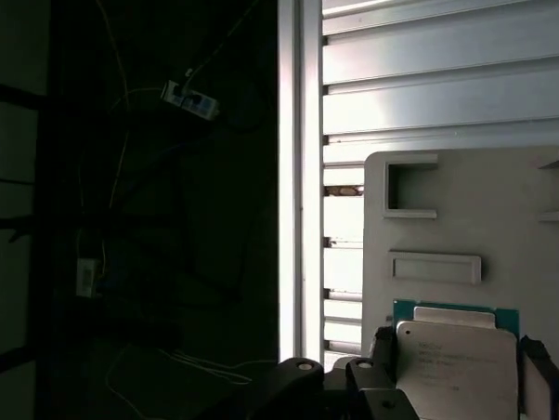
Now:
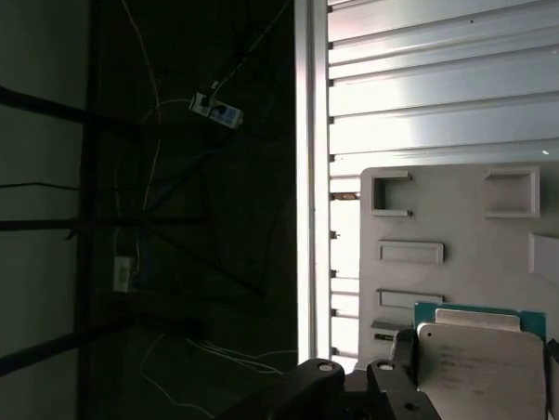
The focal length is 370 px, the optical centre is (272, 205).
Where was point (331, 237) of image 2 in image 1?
[323, 245]
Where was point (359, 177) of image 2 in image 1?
[363, 164]
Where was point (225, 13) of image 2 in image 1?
out of view
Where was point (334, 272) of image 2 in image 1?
[328, 291]
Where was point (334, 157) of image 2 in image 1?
[329, 139]
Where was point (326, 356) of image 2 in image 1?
hidden
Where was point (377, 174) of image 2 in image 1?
[394, 159]
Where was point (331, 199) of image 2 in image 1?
[324, 194]
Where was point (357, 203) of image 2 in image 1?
[360, 199]
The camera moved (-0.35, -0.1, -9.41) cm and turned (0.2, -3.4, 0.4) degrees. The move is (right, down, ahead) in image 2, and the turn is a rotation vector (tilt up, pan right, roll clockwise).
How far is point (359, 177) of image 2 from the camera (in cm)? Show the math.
Match in image 1: (363, 164)
Lens distortion: small
Corrected for the turn = (363, 164) rotated by (-0.2, 3.4, -0.4) degrees = (386, 164)
Disparity in x = 386 − 359 = 27 px
Pixels from centre = 386 − 272 = 114 px
Depth = (focal length × move right − pixels from centre × move ahead) ÷ disparity = (370 × (-0.35) − 114 × (-9.41)) ÷ 27 = (-129.5 − (-1072.74)) ÷ 27 = 943.24 ÷ 27 = 34.9 cm
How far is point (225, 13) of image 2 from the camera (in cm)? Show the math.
Match in image 1: out of view, so can't triangulate
Depth by eye ≈ 146.1 cm
